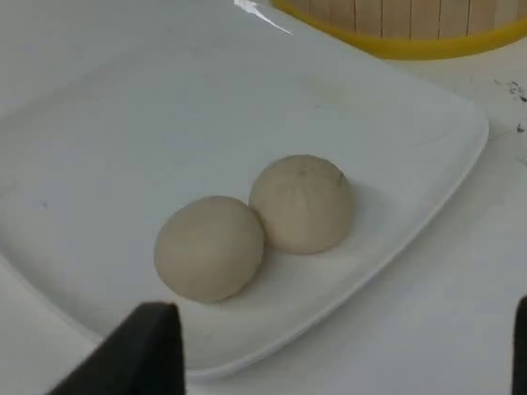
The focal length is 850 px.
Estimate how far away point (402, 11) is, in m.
0.528
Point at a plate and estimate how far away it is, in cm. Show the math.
Location: (233, 95)
Edges: (43, 296), (384, 62)
Size in pixels = sqrt((384 - 43)**2 + (296 - 62)**2) = 414 px
True size ~ 23.5 cm
Distance from the camera = focal length * true size / size in pixels = 850 * 23.5 / 414 = 48.2 cm
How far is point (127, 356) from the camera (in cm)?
9.8
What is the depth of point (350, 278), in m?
0.402
